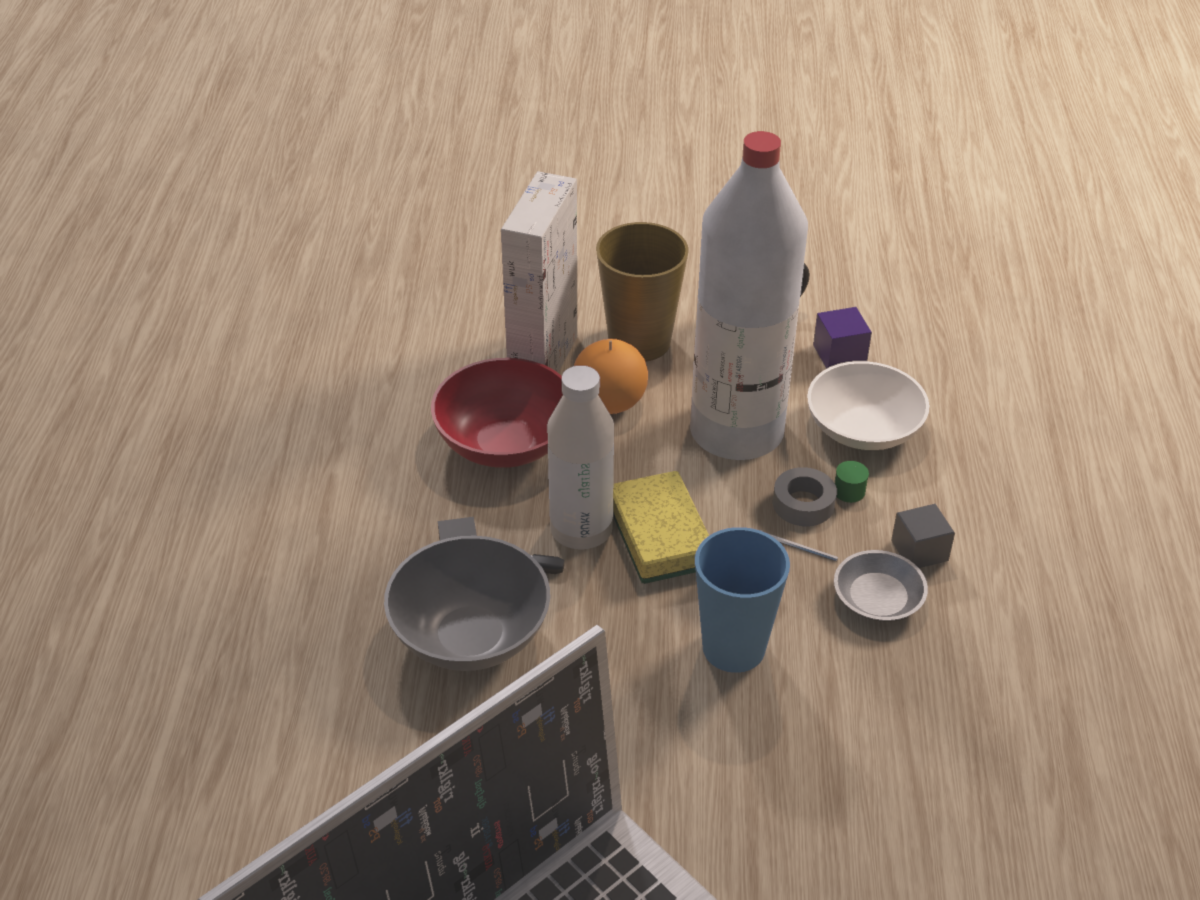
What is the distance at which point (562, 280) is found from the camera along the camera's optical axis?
1469mm

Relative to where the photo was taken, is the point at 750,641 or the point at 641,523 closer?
the point at 750,641

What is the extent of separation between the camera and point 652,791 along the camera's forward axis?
3.877 ft

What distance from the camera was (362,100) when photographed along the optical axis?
1889mm

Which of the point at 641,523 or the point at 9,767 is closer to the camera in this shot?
the point at 9,767

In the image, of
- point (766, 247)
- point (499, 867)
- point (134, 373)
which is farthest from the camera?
point (134, 373)

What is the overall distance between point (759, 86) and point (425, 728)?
3.318 ft

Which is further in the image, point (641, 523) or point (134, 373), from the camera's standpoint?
point (134, 373)

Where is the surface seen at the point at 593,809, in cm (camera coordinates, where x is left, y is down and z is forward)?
(0.5, 25.7, 112.9)

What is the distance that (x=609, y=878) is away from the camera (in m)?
1.113

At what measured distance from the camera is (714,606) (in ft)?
3.959

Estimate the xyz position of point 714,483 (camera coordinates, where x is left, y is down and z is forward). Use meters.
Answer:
(-0.103, 0.030, 1.419)

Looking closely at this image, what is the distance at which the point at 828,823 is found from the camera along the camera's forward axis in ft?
3.813

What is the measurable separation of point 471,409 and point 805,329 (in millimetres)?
353

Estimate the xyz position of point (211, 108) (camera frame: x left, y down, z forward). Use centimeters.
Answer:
(46.2, -40.6, 187.4)

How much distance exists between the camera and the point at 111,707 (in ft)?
4.054

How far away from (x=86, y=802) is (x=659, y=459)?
57.2 centimetres

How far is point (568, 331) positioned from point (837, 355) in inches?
10.27

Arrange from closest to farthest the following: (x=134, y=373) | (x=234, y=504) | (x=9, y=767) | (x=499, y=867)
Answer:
(x=499, y=867)
(x=9, y=767)
(x=234, y=504)
(x=134, y=373)

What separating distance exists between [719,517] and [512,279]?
283 mm

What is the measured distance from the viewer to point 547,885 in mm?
1109

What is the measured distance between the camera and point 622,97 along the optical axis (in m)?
1.897

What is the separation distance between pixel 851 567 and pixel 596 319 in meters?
0.407
